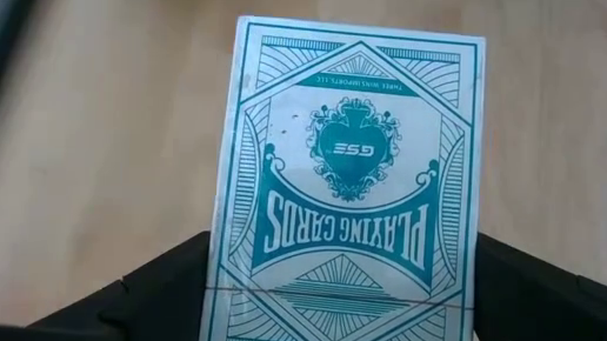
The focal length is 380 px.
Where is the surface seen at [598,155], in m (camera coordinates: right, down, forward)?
(0.154, -0.008, 0.202)

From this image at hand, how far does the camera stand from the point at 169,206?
240 mm

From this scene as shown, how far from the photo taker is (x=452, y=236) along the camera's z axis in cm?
9.0

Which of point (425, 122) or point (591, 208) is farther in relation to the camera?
point (591, 208)

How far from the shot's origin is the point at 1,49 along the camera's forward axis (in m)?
0.303

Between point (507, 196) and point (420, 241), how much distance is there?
0.459 feet

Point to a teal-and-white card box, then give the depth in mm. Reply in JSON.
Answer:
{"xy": [345, 195], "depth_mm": 92}

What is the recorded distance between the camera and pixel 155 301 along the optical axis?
2.69 inches

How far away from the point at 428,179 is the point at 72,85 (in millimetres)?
291

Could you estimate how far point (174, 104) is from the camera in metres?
0.262

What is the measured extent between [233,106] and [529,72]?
0.651 feet

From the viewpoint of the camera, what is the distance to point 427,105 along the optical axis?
0.308ft

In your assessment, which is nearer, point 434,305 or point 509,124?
point 434,305

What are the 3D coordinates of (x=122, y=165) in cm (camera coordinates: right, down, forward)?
(-12.3, -0.4, 25.6)

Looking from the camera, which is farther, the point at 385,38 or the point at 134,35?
the point at 134,35

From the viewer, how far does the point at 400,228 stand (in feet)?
0.297

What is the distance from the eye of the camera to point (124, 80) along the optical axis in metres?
0.277
